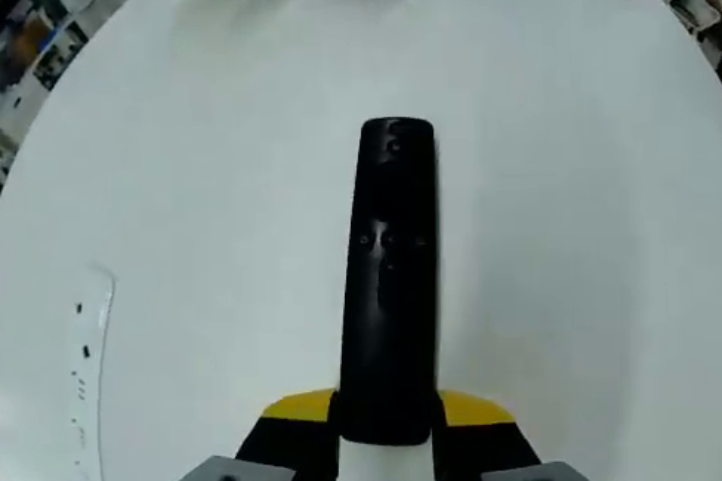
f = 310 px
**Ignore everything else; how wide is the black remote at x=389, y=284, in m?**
0.036 meters or so.

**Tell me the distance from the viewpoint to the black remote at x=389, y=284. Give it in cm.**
11.7 centimeters.

